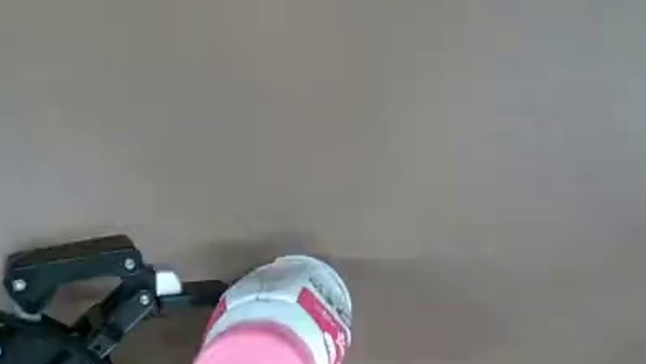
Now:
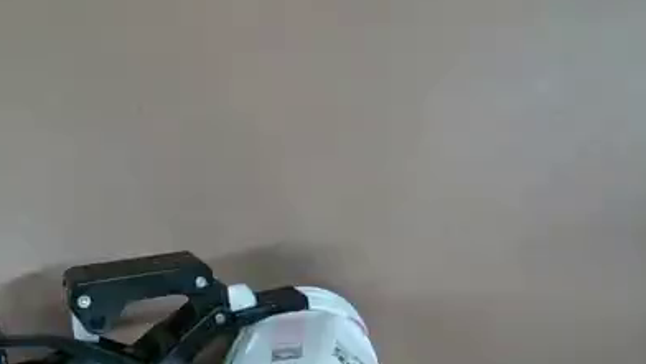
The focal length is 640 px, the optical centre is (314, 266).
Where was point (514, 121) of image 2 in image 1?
[513, 103]
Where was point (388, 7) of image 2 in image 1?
out of view
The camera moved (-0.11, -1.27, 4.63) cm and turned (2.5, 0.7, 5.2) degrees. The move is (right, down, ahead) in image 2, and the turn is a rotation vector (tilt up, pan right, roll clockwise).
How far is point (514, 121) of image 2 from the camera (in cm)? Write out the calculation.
Match in image 1: (513, 103)
Lens distortion: small
With the camera's turn undone = (513, 103) rotated by (-2.5, -0.7, -5.2) degrees = (488, 116)
Parallax in x = 488 - 514 = -26 px
Pixels from centre = 488 - 314 = 174 px
Depth = (focal length · move right - pixels from centre · move ahead) / parallax = (640 · (-0.11) - 174 · 4.63) / (-26) = (-70.4 - 805.62) / (-26) = -876.02 / (-26) = 33.7 cm
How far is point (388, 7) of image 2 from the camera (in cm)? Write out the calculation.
Match in image 1: out of view, so can't triangulate
Depth ≈ 33.7 cm
